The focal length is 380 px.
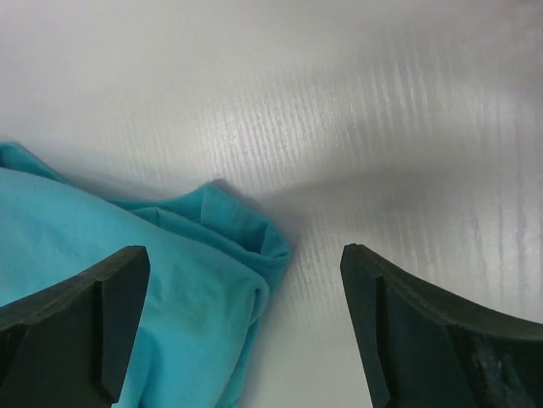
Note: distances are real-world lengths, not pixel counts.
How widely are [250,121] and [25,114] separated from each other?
15.6 centimetres

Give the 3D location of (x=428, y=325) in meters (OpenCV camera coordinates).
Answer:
(0.030, 0.024, 0.074)

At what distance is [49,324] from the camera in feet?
0.249

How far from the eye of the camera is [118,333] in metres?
0.112

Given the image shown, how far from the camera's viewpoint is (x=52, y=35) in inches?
8.41

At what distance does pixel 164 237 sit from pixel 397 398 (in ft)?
0.401

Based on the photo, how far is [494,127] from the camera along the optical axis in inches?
5.93

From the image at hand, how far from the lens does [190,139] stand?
0.199m

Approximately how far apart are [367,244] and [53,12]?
8.38 inches

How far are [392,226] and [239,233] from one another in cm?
7.5

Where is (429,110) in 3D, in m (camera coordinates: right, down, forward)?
(0.065, -0.038, 0.157)

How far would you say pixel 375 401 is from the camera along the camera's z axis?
11.0cm

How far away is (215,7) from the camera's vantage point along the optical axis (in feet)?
0.580

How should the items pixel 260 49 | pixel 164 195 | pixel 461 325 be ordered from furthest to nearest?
pixel 164 195, pixel 260 49, pixel 461 325

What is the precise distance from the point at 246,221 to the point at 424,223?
0.275 feet

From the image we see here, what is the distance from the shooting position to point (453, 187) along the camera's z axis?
161 millimetres

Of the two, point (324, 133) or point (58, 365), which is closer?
point (58, 365)

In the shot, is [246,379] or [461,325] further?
[246,379]

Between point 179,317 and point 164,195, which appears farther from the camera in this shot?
point 164,195

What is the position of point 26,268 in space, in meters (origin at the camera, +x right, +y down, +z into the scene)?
(-0.137, 0.036, 0.208)

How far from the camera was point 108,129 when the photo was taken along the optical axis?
21.6cm

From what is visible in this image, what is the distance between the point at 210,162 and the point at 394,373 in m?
0.137

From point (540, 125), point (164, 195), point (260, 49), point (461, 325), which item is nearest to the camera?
point (461, 325)
